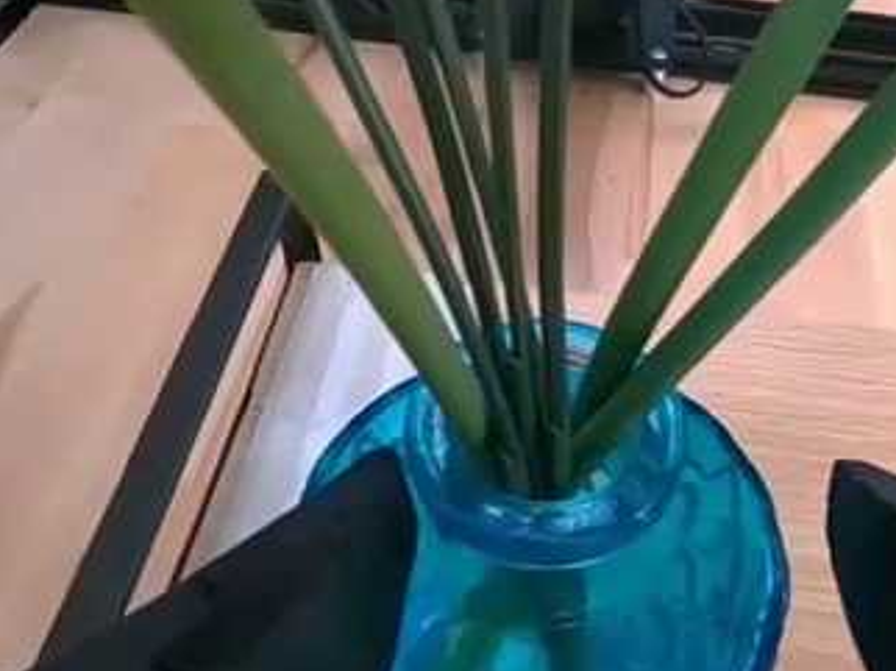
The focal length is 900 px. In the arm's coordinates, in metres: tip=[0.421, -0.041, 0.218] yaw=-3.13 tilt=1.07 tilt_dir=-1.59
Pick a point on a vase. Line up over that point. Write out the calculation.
Vase: pixel (594, 600)
Spot straight below the gripper: (633, 490)
Offset right in the image ≈ -0.005 m
Offset up in the image ≈ -0.014 m
Image right, in the arm's axes = (cos(yaw), sin(yaw)) = (cos(-3.13), sin(-3.13)) = (-1.000, -0.012)
Image up, in the arm's axes = (-sin(yaw), cos(yaw)) = (0.012, -1.000)
Move = offset right × image right + offset up × image up = -0.005 × (-1.000, -0.012) + (-0.014) × (0.012, -1.000) = (0.005, 0.014) m
New position = tip + move = (0.421, -0.041) + (0.005, 0.014) = (0.426, -0.027) m
Distance to move = √(0.005² + 0.014²) = 0.015 m
Lined up before moving (within 0.02 m)? 0.015 < 0.02, so yes
